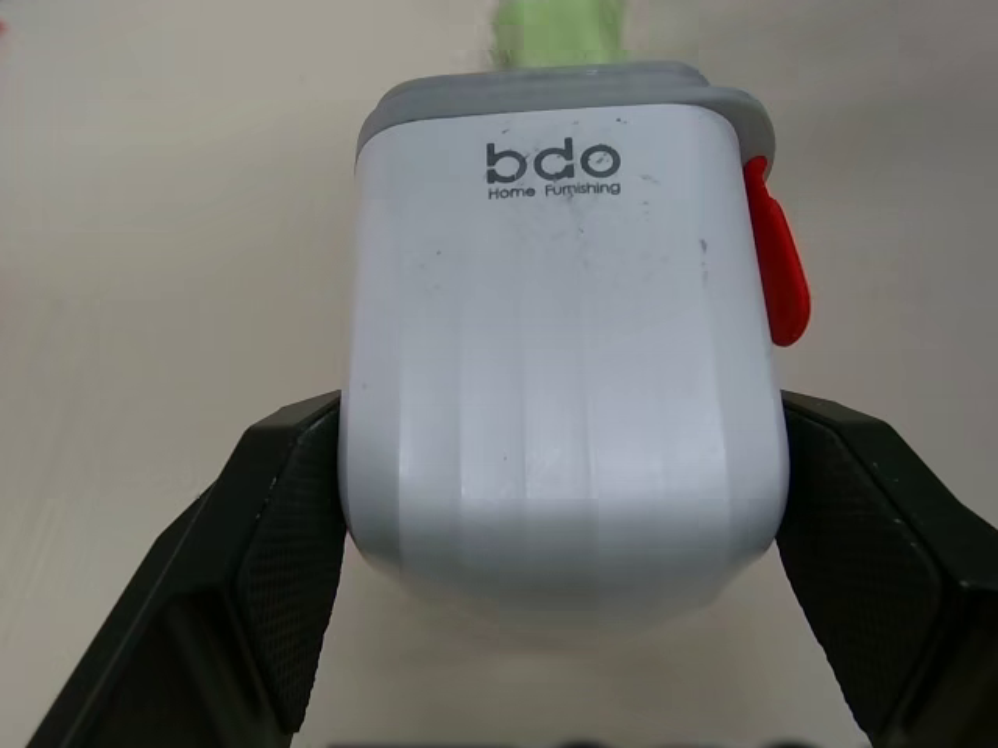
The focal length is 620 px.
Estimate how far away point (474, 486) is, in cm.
7.2
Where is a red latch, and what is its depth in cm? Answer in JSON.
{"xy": [774, 257], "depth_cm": 10.1}
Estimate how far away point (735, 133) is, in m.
0.095
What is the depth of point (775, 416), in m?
0.078
